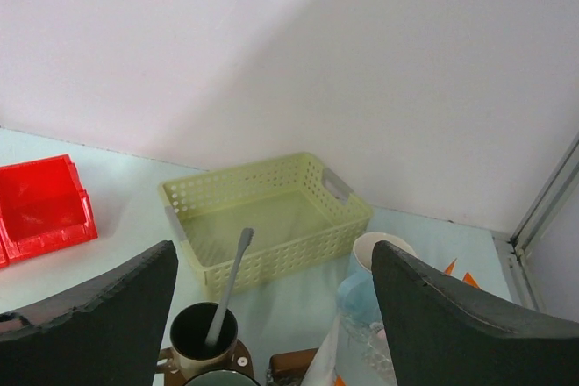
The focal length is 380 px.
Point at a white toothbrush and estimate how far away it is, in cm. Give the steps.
Pixel: (246, 236)
Endpoints: (208, 347), (249, 228)
Size in the image = √((249 - 208)² + (347 - 228)²) = 126 px
True size ≈ 13.4 cm
Depth = focal length · true size / size in the image = 380 · 13.4 / 126 = 40.4 cm
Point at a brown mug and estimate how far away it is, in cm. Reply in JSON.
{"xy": [192, 361], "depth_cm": 34.8}
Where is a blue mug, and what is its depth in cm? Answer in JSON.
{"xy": [357, 303], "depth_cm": 48.2}
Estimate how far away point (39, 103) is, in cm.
82.5
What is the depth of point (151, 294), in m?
0.118
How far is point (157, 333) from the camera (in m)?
0.124
